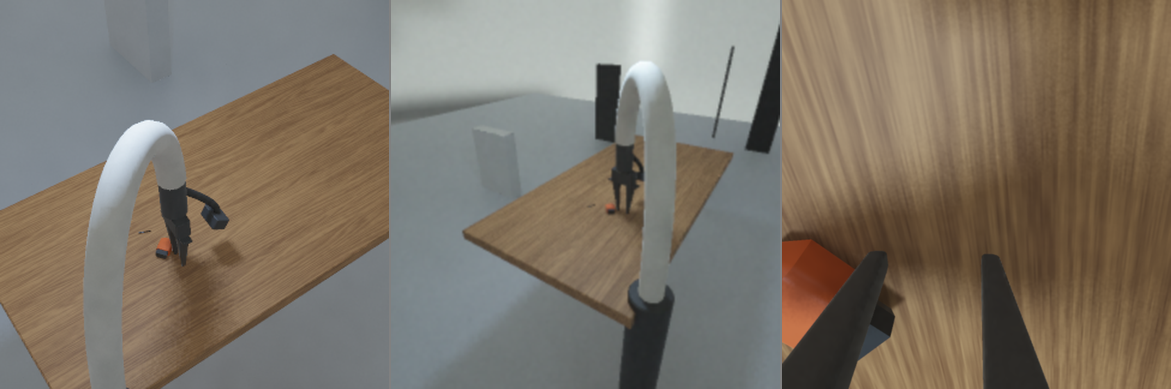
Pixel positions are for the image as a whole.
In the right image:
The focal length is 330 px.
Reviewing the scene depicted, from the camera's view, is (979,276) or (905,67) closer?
(905,67)

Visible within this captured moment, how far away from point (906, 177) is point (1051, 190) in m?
0.041

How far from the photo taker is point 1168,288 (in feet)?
0.377

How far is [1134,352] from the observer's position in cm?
13.0

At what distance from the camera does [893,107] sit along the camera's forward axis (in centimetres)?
8.3

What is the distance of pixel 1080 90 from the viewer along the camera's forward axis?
0.083 metres

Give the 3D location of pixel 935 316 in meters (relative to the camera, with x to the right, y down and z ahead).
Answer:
(-0.015, 0.043, 0.117)

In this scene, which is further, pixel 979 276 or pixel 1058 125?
pixel 979 276

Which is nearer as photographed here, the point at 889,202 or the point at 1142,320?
the point at 889,202

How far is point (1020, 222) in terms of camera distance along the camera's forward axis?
10.0 centimetres

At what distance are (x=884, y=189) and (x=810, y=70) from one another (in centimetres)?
3.4

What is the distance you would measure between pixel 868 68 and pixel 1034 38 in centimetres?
4.0

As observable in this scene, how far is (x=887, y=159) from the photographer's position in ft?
0.293

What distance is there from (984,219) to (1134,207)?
4.5cm

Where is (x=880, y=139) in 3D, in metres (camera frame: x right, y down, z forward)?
(-0.025, -0.014, 0.087)

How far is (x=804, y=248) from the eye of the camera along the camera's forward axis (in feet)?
0.308

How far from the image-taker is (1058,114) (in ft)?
0.280

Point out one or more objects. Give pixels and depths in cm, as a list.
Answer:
- plug [815,290]: 8.9 cm
